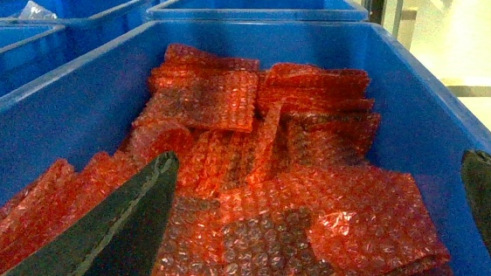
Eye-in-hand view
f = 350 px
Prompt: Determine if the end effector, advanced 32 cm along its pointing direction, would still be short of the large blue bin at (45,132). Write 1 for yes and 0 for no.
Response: 0

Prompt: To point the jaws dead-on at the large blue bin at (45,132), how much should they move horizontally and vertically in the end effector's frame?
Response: left: 0.207 m; down: 0.104 m

